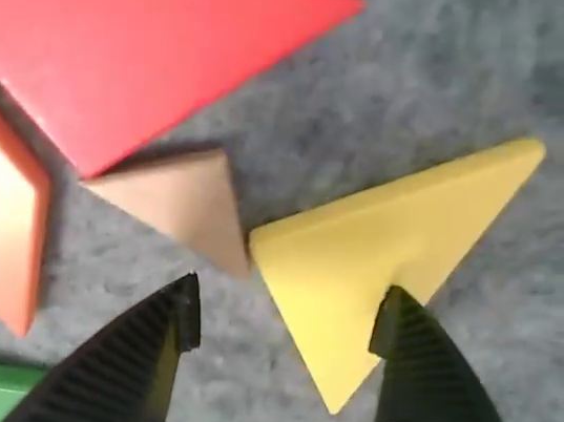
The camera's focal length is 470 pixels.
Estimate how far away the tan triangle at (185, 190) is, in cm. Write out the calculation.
Physical size ~ 2.4 cm
Opposite edges: (161, 233), (210, 149)
Apparent size = sqrt((210 - 161)**2 + (233 - 149)**2) = 97 px
Depth = focal length * physical size / apparent size = 470 * 2.4 / 97 = 11.6 cm
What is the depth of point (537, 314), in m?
0.131
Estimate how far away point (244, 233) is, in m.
0.123
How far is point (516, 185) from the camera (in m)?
0.107
